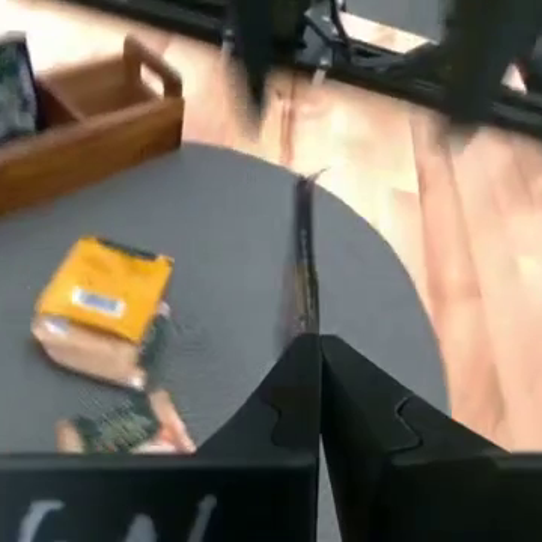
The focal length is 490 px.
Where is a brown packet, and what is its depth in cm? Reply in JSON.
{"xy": [88, 435], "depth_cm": 25.9}
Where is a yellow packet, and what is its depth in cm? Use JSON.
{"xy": [109, 283], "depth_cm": 31.7}
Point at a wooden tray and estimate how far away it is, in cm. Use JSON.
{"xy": [115, 122], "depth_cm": 35.4}
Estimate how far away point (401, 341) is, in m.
0.361
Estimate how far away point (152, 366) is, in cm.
30.0
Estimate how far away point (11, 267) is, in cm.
31.7
